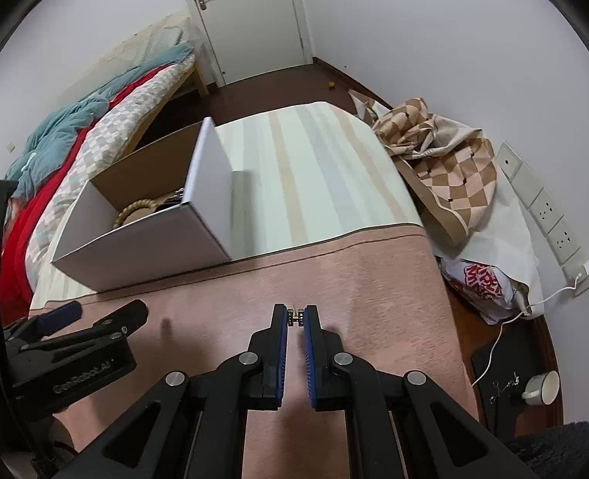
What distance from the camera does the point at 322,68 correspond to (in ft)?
5.505

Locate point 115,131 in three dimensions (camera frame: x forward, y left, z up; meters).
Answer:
(0.534, 0.563, 0.350)

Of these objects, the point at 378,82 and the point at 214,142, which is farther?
the point at 378,82

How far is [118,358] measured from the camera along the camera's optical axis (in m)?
0.081

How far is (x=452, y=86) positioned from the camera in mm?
517

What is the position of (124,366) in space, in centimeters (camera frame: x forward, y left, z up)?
(8.2, 8.4, -6.1)

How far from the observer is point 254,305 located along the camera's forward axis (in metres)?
0.157

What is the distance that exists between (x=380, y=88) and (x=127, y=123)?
1.154 m

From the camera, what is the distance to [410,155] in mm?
541

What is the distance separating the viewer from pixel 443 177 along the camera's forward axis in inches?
20.06

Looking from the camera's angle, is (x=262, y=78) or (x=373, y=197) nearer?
(x=373, y=197)

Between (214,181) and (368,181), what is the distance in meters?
0.133

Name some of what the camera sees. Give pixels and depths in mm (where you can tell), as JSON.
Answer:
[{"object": "checkered bag", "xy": [442, 166], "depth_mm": 521}, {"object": "wall socket strip", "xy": [546, 220]}, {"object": "cup", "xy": [543, 387]}, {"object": "box", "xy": [150, 240], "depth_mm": 142}, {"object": "striped cloth", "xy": [308, 174], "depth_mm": 221}, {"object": "small silver earring", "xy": [295, 317]}]

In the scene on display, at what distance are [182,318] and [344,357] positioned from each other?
0.135 metres

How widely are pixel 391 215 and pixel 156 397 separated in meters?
0.189

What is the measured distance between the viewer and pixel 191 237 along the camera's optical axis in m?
0.148

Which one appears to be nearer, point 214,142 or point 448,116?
point 214,142

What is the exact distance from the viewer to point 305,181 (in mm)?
216
